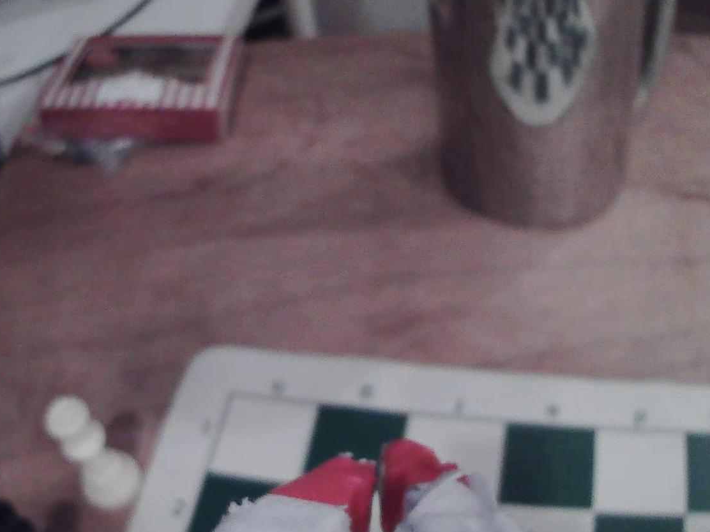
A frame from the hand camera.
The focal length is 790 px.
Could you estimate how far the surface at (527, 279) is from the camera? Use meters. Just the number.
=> 0.345
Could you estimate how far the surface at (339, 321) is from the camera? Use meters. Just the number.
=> 0.341
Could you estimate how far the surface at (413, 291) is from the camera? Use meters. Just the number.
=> 0.347
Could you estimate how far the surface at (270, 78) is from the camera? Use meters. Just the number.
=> 0.483
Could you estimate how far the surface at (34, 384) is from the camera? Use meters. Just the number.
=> 0.332
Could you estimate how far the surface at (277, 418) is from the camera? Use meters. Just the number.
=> 0.307
